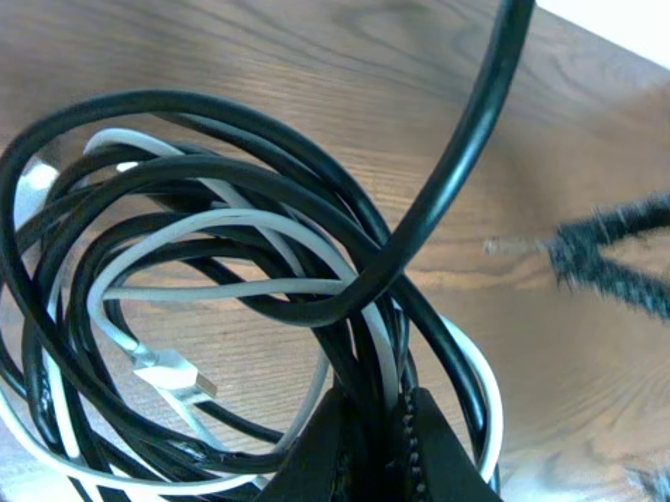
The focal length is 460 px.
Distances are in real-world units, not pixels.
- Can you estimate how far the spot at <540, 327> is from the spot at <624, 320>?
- Estimated: 17.2 cm.
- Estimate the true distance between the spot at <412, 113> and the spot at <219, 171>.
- approx 36.9 cm
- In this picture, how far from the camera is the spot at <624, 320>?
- Roughly 56.2 cm from the viewpoint.
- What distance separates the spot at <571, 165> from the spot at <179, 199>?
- Just about 55.9 cm.
